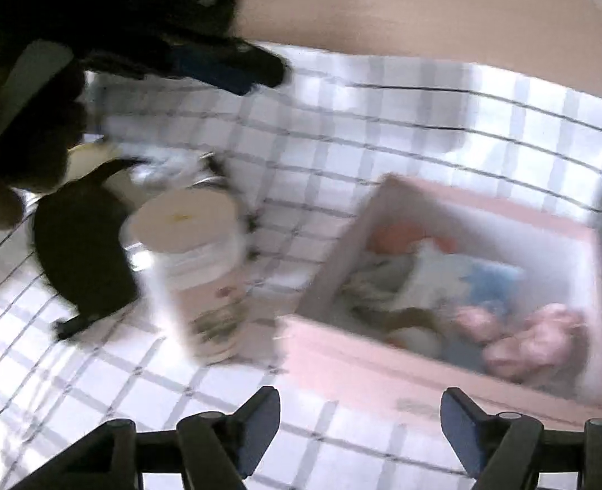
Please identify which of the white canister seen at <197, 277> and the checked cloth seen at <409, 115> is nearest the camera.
The white canister

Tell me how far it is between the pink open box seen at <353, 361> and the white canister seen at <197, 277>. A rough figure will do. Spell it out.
Ten centimetres

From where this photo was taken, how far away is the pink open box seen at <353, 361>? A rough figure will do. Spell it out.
Twenty-two centimetres

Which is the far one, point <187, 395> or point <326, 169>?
Point <326, 169>

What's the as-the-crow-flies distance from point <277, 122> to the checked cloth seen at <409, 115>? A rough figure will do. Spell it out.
Fourteen centimetres

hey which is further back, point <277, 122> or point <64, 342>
Point <277, 122>

